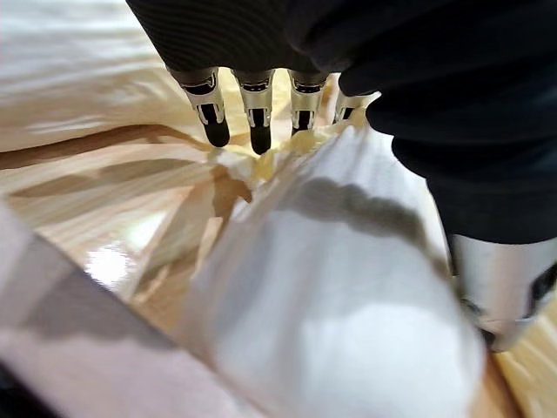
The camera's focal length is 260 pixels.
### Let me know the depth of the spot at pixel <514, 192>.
6.3 cm.

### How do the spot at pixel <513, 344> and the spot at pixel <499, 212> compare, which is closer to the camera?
The spot at pixel <499, 212>.

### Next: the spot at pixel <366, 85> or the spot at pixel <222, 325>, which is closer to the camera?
The spot at pixel <366, 85>.

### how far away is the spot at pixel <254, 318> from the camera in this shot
9.6 cm.

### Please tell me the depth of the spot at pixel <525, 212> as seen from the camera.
6.7 cm.

